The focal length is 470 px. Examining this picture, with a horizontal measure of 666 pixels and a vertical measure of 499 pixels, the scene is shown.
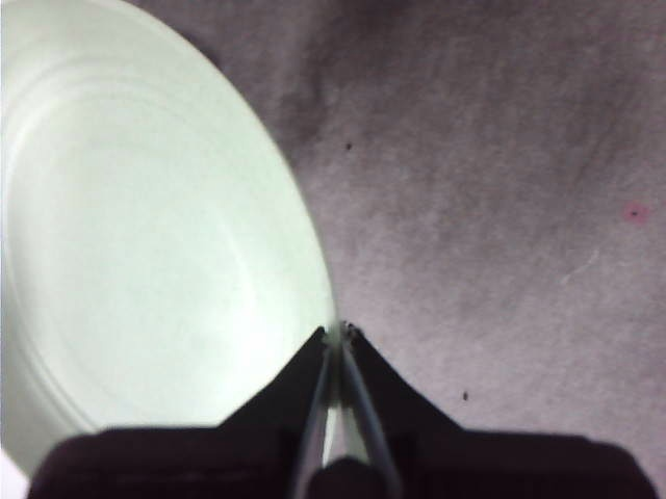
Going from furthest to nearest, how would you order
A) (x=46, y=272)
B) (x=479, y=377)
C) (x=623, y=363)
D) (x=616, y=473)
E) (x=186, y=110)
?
(x=479, y=377) > (x=623, y=363) > (x=46, y=272) > (x=186, y=110) > (x=616, y=473)

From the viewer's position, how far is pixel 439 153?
10.65 inches

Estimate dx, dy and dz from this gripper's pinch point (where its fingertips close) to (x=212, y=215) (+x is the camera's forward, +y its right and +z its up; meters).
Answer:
(0.026, -0.044, 0.037)

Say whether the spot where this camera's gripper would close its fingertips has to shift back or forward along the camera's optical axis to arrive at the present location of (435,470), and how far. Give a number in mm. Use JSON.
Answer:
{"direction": "back", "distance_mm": 80}

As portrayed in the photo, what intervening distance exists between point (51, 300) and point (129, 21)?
0.12 m

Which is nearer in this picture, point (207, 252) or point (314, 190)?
point (207, 252)

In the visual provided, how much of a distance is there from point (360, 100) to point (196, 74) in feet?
0.52

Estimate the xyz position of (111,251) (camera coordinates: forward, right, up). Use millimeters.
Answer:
(179, -87, -1)

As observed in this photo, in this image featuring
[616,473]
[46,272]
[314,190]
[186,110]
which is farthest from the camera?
[314,190]

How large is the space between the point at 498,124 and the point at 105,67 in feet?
0.62

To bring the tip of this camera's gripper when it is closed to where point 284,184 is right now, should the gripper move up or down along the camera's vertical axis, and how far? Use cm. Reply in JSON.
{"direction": "up", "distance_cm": 4.6}

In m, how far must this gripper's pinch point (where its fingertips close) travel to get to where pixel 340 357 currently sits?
0.02

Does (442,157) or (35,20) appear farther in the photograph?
(442,157)

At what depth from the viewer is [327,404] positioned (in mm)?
112

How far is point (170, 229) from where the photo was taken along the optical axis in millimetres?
167

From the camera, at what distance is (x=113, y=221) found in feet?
0.57

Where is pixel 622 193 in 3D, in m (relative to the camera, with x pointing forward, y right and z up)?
(0.230, 0.137, 0.026)

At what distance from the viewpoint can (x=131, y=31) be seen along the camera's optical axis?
14.9cm

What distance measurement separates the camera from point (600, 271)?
23.8 cm

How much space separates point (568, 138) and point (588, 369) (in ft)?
0.39

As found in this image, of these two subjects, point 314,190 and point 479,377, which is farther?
point 314,190

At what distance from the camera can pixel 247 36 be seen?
0.33 metres

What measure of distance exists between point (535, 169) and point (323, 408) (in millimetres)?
195

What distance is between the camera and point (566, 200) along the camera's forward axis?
24.2cm

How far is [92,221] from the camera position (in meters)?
0.18

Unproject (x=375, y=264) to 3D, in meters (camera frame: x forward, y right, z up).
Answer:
(0.298, 0.021, -0.011)

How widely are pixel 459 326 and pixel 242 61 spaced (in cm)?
23.2
